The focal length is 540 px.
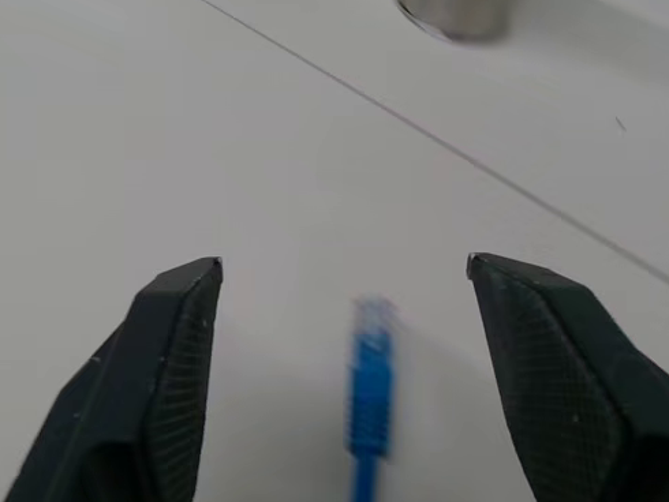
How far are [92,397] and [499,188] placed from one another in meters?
0.18

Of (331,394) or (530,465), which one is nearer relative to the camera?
(530,465)

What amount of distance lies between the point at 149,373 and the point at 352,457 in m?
0.08

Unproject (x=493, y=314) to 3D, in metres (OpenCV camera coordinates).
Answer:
(0.027, 0.011, 0.095)

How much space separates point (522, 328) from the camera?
0.272ft

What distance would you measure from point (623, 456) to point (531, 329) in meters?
0.02

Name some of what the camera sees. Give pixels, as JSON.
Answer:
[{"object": "blue Ethernet cable", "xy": [369, 396]}]

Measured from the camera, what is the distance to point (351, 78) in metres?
0.23

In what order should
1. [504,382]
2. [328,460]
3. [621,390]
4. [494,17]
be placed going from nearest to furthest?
[621,390] → [504,382] → [328,460] → [494,17]

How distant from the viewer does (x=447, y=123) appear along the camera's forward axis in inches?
9.03

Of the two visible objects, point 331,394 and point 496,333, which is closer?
point 496,333

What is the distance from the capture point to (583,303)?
7.7 centimetres

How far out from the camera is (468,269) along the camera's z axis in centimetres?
11.0

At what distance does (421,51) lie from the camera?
10.12 inches

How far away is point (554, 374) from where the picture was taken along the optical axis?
0.240 feet

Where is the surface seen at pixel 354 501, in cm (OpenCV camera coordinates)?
(0.4, 5.7, 12.5)

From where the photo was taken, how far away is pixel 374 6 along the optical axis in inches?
10.72

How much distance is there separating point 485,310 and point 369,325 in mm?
55
